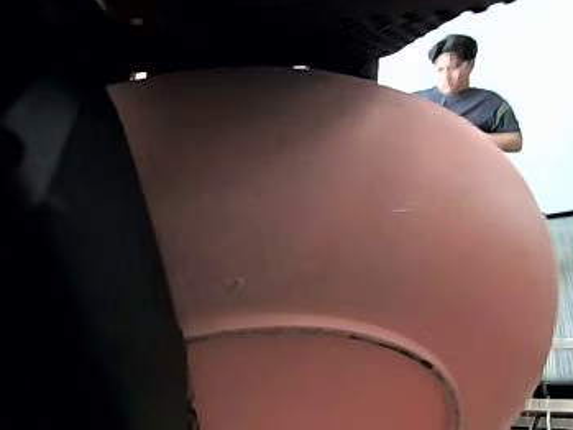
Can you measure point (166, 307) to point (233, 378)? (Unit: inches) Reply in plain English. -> The direct distance between point (166, 307) and point (233, 378) works out to 1.6 inches.
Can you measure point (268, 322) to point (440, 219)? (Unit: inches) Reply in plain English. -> The direct distance between point (268, 322) and point (440, 219) works out to 1.4 inches.
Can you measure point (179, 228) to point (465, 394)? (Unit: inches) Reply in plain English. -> The direct distance between point (179, 228) and point (465, 394) works out to 2.9 inches.
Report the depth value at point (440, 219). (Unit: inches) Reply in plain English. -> Measured from the camera, point (440, 219) is 3.6 inches away.
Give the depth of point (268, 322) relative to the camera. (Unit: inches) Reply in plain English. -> From the lens, point (268, 322) is about 3.0 inches away.
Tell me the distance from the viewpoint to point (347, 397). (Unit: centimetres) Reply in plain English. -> The distance between the lens and point (347, 397) is 10.9 centimetres.
